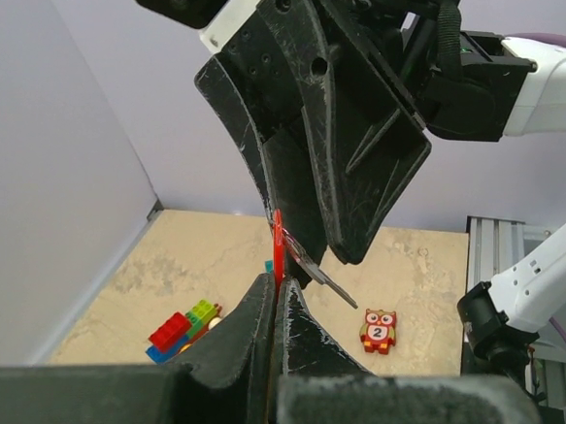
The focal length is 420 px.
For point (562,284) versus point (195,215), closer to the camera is point (562,284).
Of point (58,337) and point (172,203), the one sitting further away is point (172,203).
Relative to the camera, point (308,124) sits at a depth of 0.168 m.
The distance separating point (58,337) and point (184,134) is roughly 0.476 m.
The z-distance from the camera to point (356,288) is 0.740 m.
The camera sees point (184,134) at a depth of 0.911 m.
